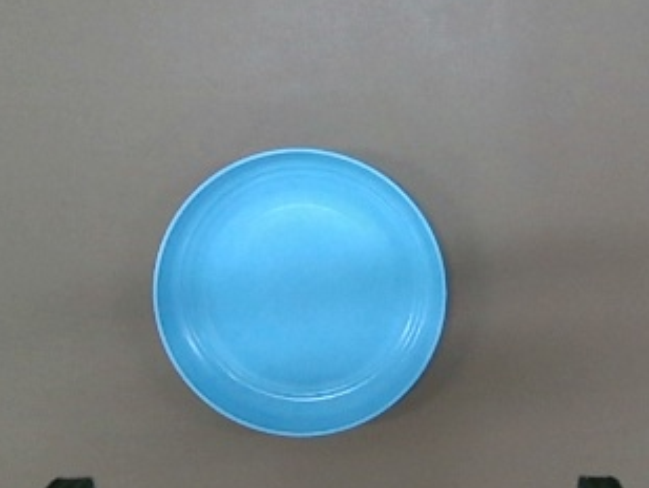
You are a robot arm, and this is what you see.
Query: Give me the range from the camera to the blue plate seen at x=297, y=261. Give it in mm. Roughly is fine. Write numbers in words.
Result: five hundred seventy millimetres
Query: For my lab report, what is the width of the blue plate seen at x=297, y=261? Give it in mm. Roughly is fine. Write numbers in words.
Result: one hundred ninety-eight millimetres
